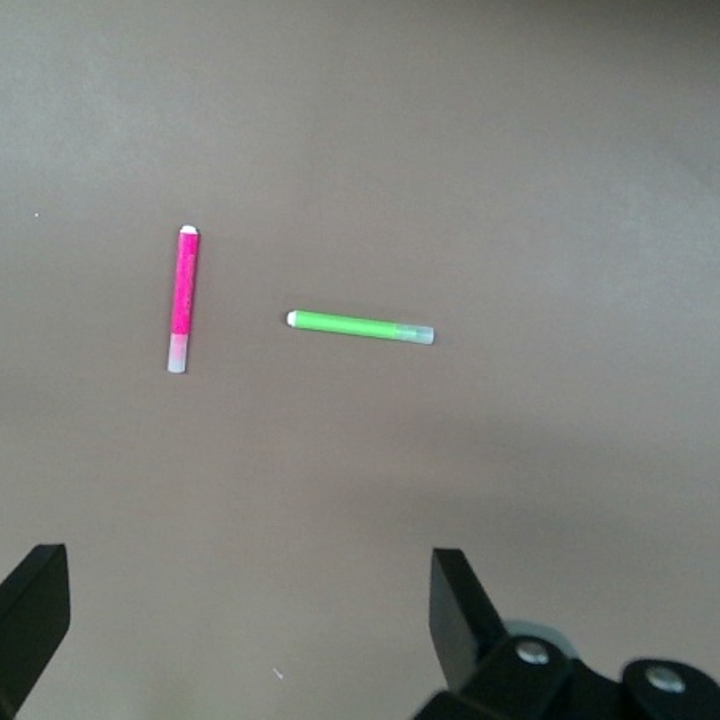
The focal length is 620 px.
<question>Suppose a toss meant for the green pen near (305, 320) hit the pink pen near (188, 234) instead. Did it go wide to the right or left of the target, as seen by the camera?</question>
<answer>Left.</answer>
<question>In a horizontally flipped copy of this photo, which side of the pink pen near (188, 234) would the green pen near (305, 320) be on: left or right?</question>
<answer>Left.</answer>
